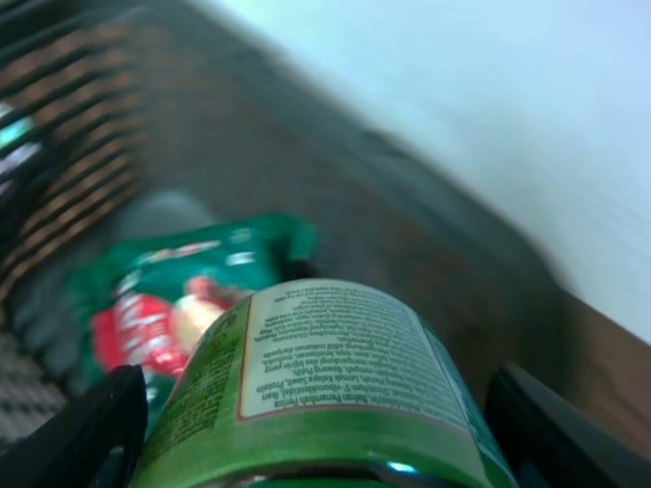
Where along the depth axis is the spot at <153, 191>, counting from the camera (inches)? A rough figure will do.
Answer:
20 in
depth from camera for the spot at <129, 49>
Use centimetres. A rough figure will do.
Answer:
39 cm
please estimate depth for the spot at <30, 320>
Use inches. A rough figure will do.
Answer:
17 in
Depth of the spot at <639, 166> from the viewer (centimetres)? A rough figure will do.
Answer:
41 cm
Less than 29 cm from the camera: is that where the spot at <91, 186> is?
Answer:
No
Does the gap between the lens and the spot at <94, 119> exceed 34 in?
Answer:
No
